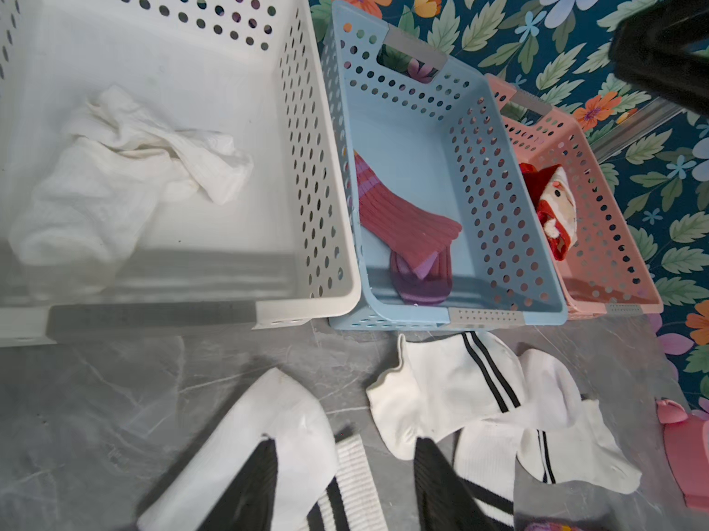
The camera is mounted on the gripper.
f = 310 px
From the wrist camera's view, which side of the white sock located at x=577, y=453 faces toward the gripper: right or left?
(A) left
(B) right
A
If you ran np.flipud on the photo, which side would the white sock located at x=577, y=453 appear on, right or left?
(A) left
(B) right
B
